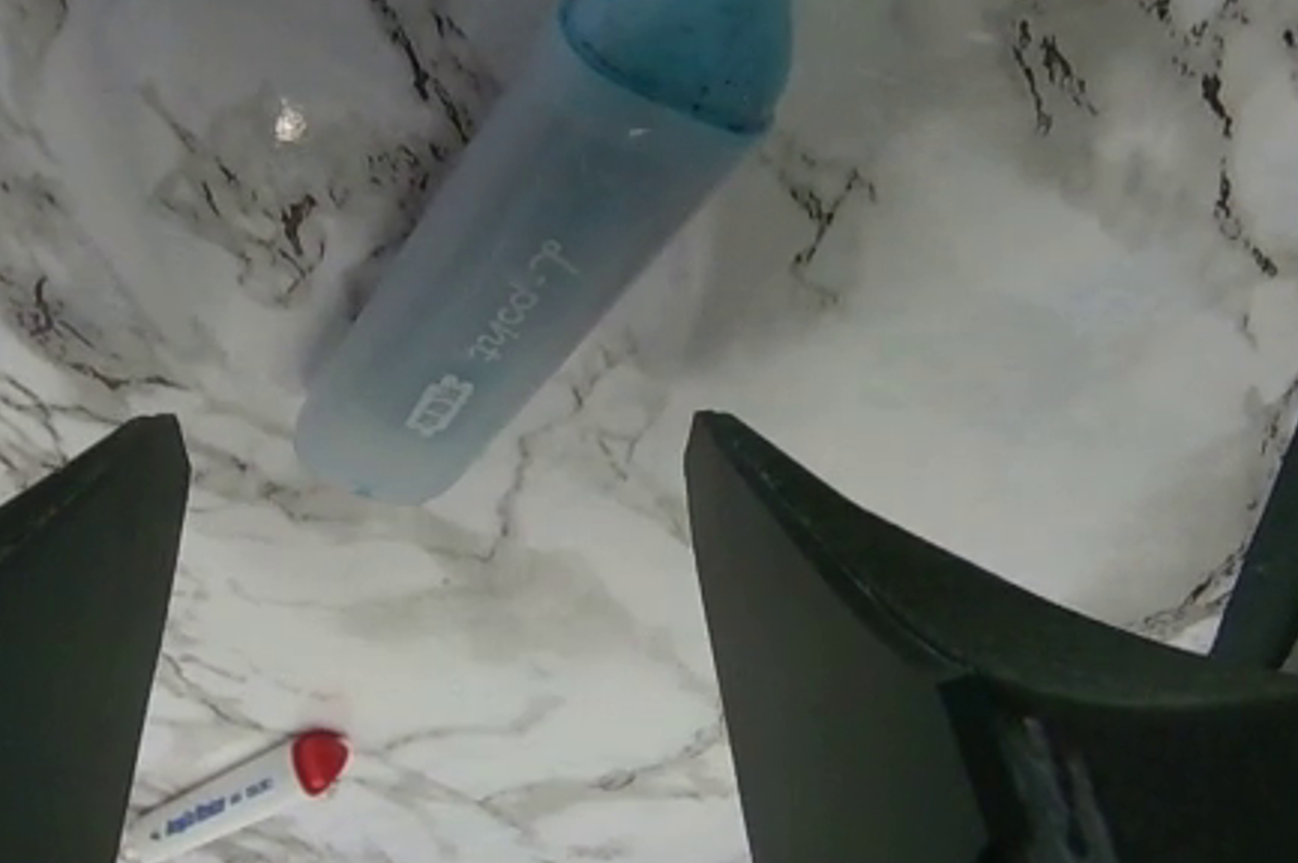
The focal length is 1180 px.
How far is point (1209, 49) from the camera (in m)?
0.114
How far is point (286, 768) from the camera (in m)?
0.266
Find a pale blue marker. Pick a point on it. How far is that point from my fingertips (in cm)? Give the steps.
Where the fingertips would meet: at (433, 447), depth: about 14.9 cm
Pale blue marker: at (550, 211), depth: about 11.6 cm
Forward = object depth - fingertip depth = 11.6 - 14.9 = -3.3 cm
Right of the fingertips: about 1.3 cm
Down from the fingertips: about -2.7 cm
Straight-line distance = sqrt(forward^2 + right^2 + down^2) = sqrt((-3.3)^2 + 1.3^2 + (-2.7)^2) = 4.5 cm
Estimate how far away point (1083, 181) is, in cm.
12.8
